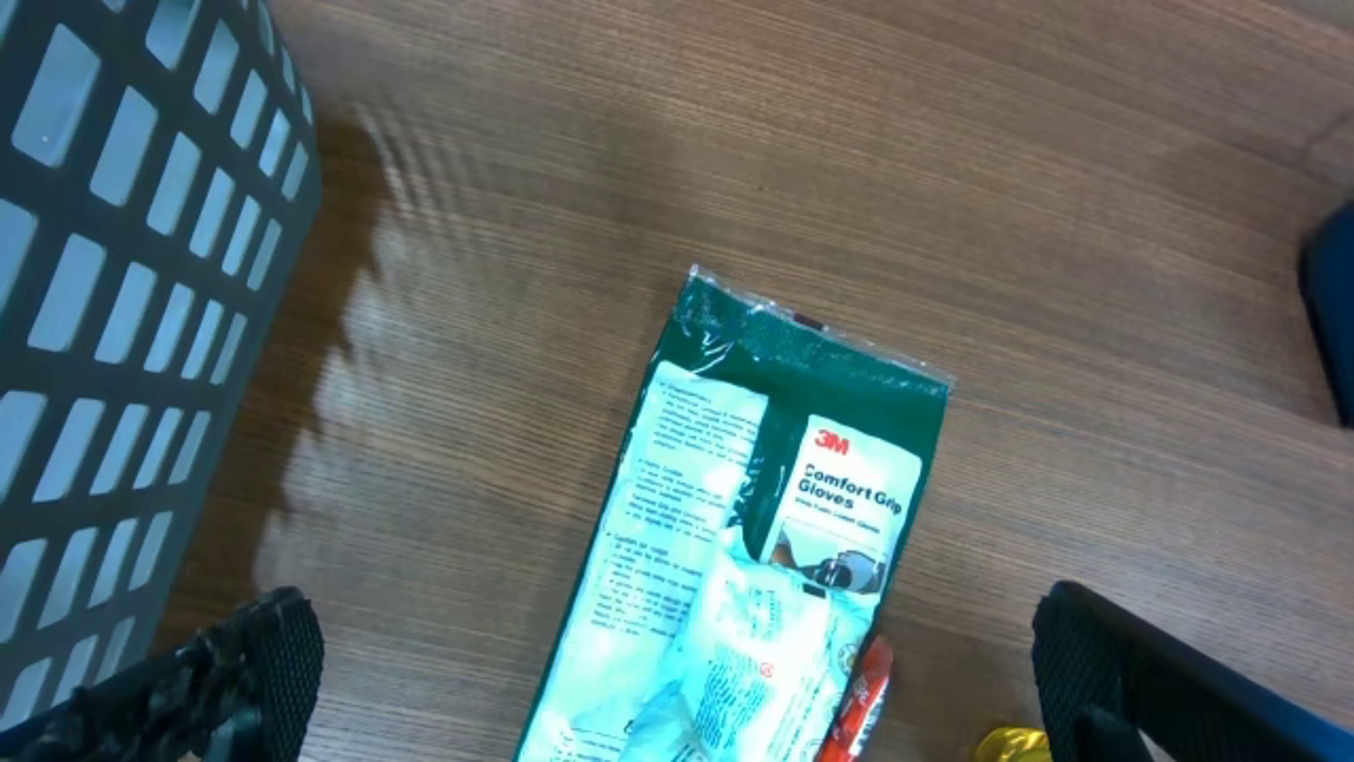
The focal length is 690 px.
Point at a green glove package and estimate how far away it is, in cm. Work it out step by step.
Position in the image: (777, 451)
Endpoints: (603, 512), (876, 605)
Size in the image = sqrt((876 - 603)^2 + (605 - 512)^2) = 288 px
Physical size: about 12.4 cm
Distance = focal length * physical size / size in the image = 690 * 12.4 / 288 = 29.7 cm
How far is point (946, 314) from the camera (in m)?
0.338
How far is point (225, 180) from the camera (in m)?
0.206
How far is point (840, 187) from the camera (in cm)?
33.8
